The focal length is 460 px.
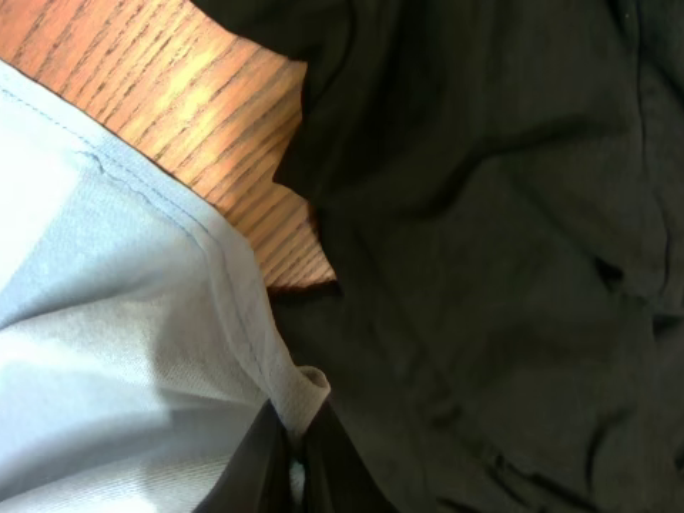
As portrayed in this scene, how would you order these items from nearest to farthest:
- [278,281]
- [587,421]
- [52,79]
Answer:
1. [52,79]
2. [278,281]
3. [587,421]

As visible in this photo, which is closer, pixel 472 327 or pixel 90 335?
pixel 90 335

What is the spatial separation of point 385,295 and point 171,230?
95mm

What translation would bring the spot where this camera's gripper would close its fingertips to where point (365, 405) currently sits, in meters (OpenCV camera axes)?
(0.021, 0.038, 0.134)

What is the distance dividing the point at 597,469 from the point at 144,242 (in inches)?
10.21

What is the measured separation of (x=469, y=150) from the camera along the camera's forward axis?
185 mm

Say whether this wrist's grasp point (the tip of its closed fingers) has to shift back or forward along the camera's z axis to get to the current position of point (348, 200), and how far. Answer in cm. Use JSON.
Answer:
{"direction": "forward", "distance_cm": 7.9}

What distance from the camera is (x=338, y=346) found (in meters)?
0.214

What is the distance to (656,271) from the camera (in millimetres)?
193

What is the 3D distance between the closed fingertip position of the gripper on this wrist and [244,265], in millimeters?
109

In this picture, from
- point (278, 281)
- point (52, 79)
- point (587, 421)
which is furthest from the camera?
point (587, 421)

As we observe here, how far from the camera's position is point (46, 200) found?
170mm

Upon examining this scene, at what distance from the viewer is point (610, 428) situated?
251 mm

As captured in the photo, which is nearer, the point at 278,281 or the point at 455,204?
the point at 455,204

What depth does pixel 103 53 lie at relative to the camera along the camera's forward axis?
166 millimetres

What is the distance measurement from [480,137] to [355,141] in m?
0.049

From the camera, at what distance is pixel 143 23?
0.540ft

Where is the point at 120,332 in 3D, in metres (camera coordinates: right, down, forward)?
(-0.088, 0.030, 0.176)

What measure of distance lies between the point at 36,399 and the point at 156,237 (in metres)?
0.086

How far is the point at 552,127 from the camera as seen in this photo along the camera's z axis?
0.182 meters

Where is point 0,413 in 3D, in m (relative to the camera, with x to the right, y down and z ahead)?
(-0.144, 0.067, 0.181)

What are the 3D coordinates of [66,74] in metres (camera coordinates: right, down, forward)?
(-0.106, -0.070, 0.166)

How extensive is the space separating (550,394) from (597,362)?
1.03 inches

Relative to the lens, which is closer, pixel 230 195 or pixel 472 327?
pixel 230 195

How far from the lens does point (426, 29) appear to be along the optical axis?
0.169m

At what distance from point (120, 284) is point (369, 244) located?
103 millimetres

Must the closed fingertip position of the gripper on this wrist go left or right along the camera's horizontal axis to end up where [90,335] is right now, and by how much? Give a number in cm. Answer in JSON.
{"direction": "left", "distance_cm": 9.0}
